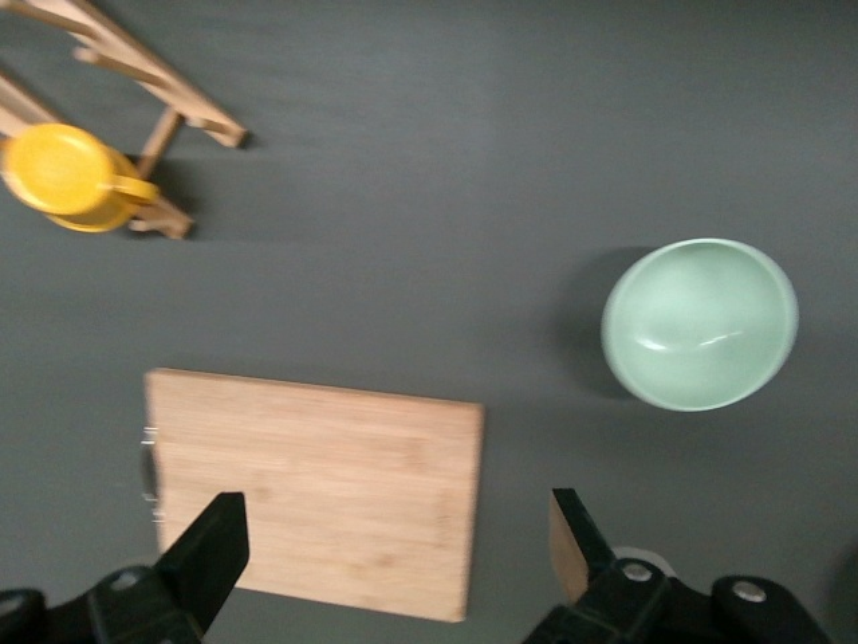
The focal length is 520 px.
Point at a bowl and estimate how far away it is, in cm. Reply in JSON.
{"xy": [701, 318], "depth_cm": 42.9}
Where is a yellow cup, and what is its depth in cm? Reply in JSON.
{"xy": [60, 171], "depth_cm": 37.7}
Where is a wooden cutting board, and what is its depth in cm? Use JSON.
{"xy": [355, 482], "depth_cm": 50.9}
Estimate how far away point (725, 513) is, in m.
0.476
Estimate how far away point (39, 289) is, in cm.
52.1
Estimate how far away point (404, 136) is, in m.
0.439
